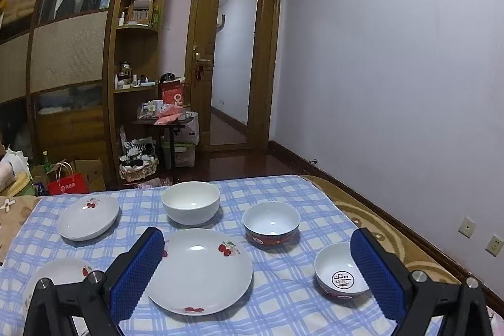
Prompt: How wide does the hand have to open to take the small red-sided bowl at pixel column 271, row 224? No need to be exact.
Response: 0.11 metres

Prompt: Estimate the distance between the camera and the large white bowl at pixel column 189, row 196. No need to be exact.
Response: 0.52 metres

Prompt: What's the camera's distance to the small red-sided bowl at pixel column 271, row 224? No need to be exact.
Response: 0.46 metres

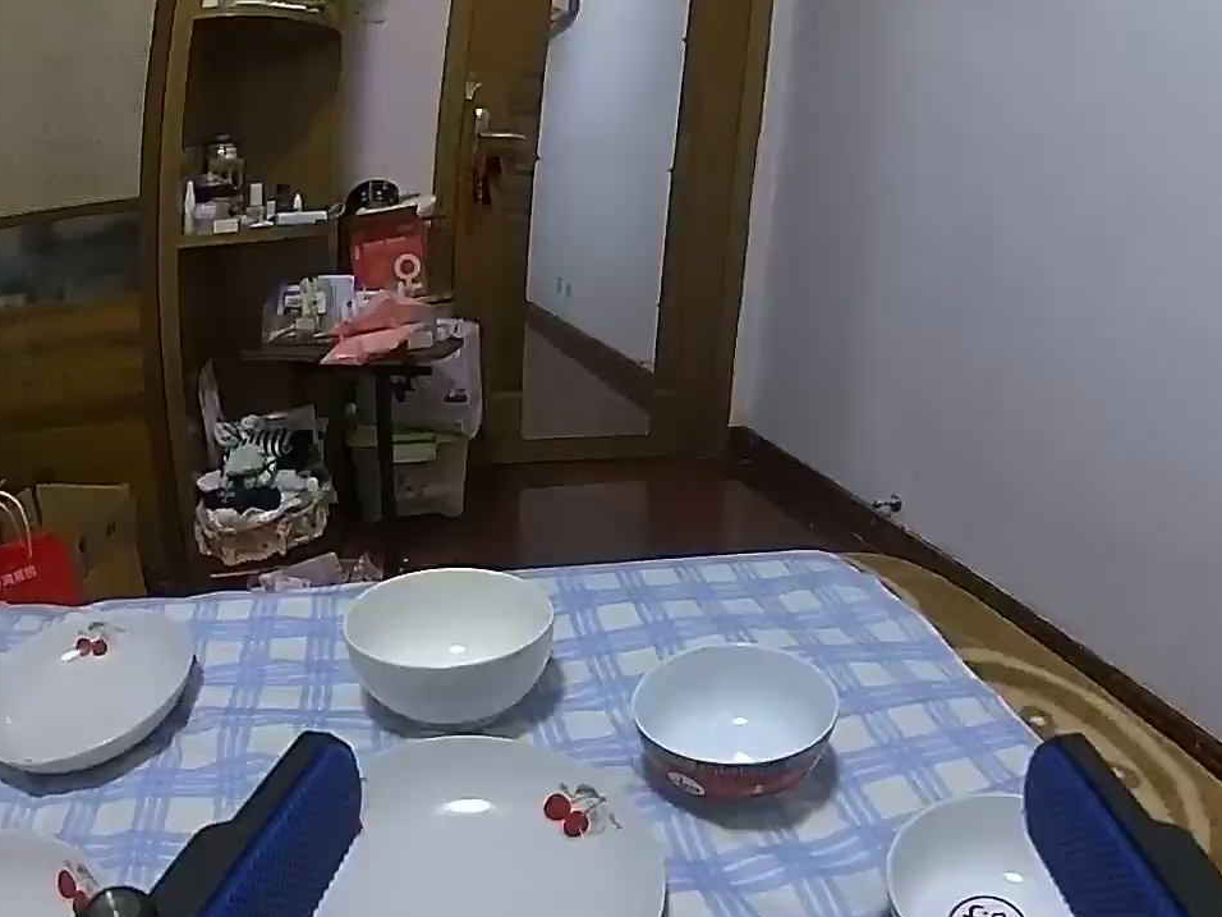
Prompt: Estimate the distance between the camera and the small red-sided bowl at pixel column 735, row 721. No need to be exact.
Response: 0.46 metres

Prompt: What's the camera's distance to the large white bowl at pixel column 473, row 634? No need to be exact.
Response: 0.52 metres

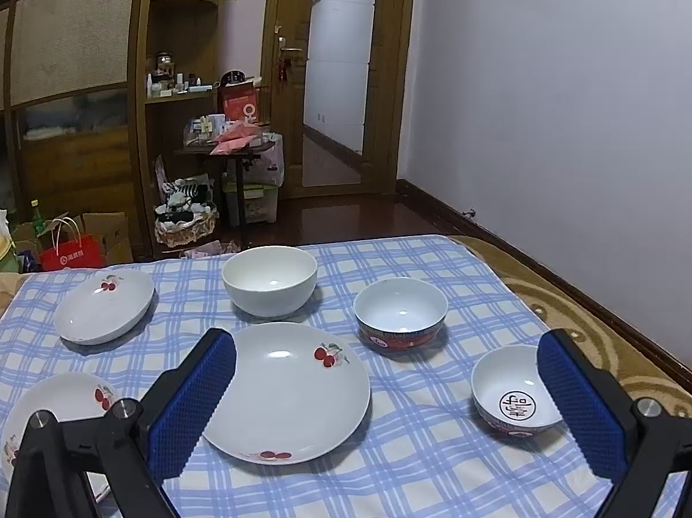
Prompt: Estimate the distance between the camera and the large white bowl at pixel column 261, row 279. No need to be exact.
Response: 0.51 metres

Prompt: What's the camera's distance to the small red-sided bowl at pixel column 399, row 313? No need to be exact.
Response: 0.46 metres

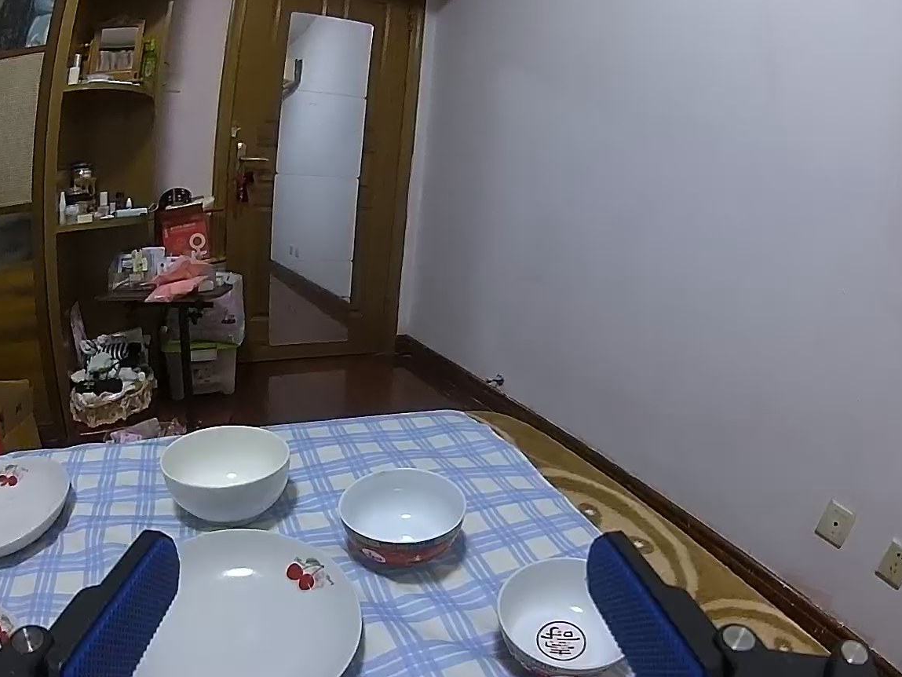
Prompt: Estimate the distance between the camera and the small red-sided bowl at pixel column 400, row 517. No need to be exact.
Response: 0.46 metres

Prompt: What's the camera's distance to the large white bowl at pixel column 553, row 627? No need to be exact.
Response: 0.34 metres

